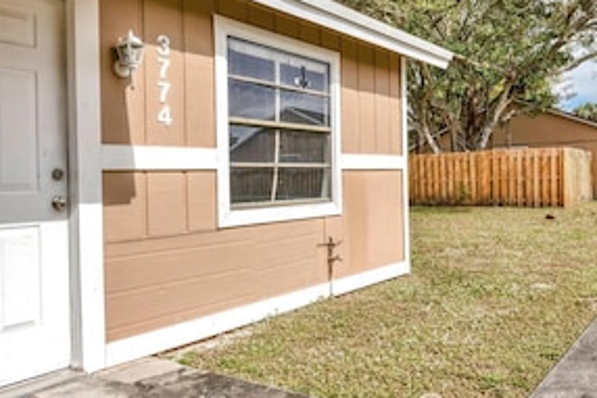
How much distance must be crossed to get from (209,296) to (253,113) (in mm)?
1454

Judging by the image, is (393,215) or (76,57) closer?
(76,57)

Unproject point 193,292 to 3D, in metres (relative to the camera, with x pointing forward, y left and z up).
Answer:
(4.00, 0.72, -0.65)

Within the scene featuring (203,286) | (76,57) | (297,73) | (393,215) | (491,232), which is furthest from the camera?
(491,232)

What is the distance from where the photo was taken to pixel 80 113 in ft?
10.9

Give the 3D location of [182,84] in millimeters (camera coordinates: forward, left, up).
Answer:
(3855, 777, 794)

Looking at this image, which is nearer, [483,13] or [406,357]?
[406,357]

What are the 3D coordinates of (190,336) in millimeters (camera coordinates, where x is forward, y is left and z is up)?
(3976, 729, -953)

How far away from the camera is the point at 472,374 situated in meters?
3.18

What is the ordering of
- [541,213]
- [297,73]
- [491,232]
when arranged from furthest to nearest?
1. [541,213]
2. [491,232]
3. [297,73]

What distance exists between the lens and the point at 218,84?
4.08 meters

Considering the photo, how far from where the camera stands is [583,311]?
4399mm

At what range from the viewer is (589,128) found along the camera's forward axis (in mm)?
19898

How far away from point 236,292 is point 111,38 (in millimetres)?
2019

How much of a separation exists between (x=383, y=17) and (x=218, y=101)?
9.90 m

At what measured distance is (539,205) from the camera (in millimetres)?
14772

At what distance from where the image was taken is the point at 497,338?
3.83 metres

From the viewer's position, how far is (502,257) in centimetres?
721

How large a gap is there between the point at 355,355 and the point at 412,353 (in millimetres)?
371

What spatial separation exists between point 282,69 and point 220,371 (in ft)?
8.23

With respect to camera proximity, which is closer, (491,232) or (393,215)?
(393,215)

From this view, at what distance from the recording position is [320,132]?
5098 mm

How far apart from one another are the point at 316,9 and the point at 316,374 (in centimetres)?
292
